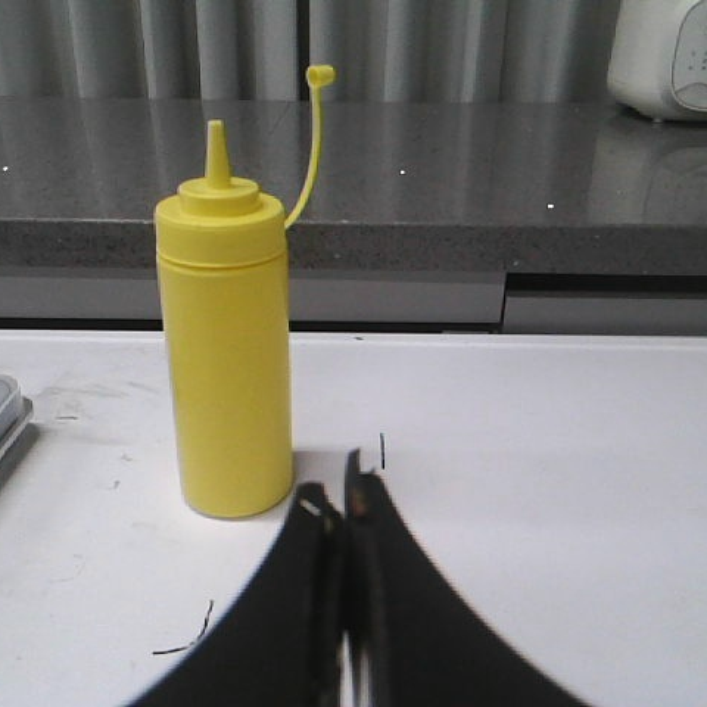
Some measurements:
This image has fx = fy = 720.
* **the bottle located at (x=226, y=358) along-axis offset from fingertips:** 225 mm
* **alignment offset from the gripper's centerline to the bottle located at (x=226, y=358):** left: 54 mm / down: 62 mm
